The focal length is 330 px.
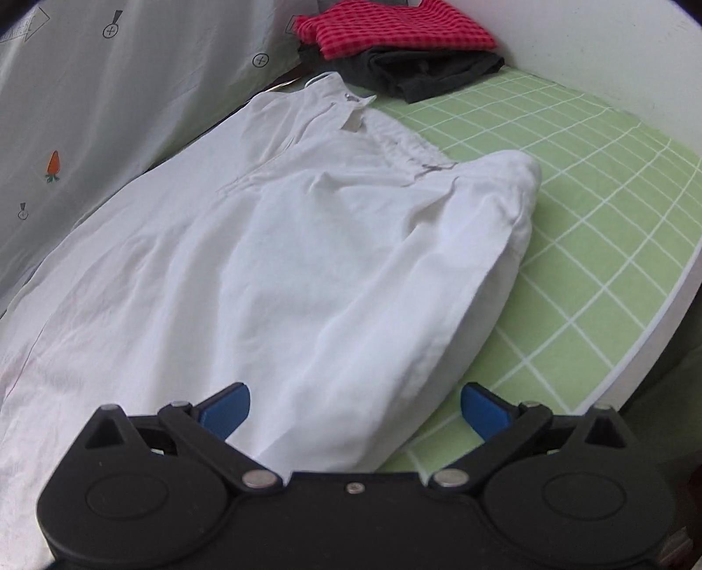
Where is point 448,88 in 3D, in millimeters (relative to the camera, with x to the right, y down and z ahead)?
(113, -272, 336)

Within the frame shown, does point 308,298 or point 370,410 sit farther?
point 308,298

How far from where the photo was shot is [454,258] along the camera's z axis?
157 millimetres

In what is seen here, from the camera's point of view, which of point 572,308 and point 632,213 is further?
point 632,213

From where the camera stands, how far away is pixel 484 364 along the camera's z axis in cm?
16.0

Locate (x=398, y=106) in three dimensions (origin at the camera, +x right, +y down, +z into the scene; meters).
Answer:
(0.049, -0.241, 0.345)

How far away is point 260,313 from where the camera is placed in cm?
19.0

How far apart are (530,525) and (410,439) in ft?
0.37

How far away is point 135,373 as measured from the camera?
7.87 inches

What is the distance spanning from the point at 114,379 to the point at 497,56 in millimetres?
602

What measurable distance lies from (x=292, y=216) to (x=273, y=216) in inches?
0.62

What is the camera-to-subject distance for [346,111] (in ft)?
0.96

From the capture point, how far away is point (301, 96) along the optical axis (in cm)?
33.3

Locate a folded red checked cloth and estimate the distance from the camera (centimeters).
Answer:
(395, 31), 31.1 centimeters

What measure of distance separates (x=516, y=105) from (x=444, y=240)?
26.4cm

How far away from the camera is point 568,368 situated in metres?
0.14

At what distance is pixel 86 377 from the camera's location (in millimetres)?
217

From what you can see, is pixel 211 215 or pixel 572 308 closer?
pixel 572 308

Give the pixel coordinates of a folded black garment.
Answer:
(430,70)
